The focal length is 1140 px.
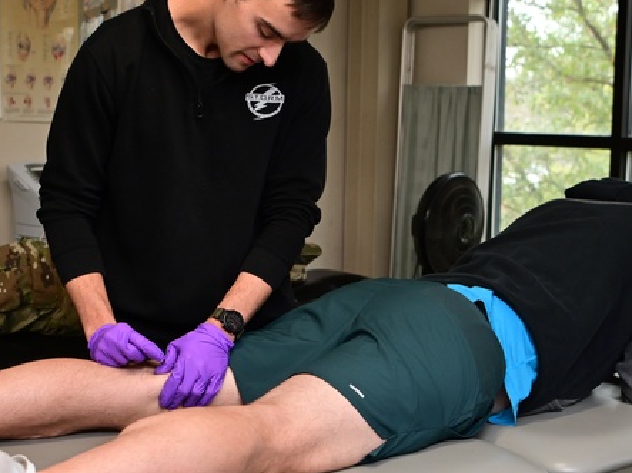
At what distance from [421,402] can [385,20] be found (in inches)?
122

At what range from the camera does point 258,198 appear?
199 centimetres

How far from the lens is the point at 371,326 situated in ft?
6.09

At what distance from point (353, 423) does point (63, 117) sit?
0.70m

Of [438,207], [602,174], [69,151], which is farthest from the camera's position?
[602,174]

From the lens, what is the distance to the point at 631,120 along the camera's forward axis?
13.8 feet

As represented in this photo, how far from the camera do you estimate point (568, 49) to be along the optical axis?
14.4 feet

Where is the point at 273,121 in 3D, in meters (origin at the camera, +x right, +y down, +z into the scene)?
(-0.07, -0.20, 1.96)

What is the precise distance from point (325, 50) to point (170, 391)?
312 centimetres

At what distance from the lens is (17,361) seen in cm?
231

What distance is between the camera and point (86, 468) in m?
1.37

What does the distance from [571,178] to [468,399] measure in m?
2.71

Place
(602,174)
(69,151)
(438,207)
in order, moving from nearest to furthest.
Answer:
(69,151) → (438,207) → (602,174)

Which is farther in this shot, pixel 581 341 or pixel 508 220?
pixel 508 220

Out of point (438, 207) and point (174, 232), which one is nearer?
point (174, 232)

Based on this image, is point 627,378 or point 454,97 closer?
point 627,378

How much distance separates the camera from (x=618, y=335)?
2.11 metres

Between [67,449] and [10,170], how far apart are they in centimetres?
195

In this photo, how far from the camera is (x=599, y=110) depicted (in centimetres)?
429

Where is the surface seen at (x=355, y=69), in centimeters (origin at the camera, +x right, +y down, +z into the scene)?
(16, -69, 473)

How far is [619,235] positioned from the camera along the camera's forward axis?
6.95 ft

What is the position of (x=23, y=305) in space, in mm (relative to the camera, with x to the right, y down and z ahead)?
(-668, 159, 2553)

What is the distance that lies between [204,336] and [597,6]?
294 centimetres
